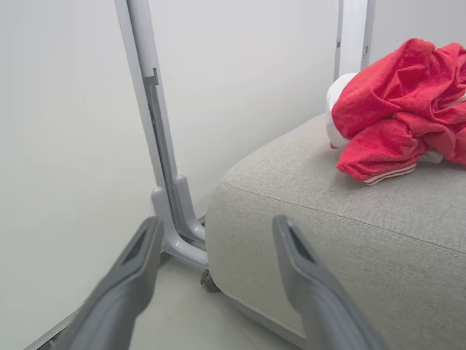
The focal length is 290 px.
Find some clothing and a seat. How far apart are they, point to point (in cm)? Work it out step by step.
Clothing: pixel (409, 112), depth ≈ 33.2 cm
Seat: pixel (439, 235), depth ≈ 29.8 cm
Gap in the image plane ≈ 14.1 cm
Depth gap = 33.2 − 29.8 = 3.4 cm
Distance = √(gap in the image plane² + depth gap²) = √(14.1² + 3.4²) = 14.5 cm
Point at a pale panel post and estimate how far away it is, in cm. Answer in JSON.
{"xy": [162, 148], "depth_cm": 69.2}
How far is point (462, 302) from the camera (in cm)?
27.6
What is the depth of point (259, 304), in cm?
49.1
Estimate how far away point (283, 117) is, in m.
1.120
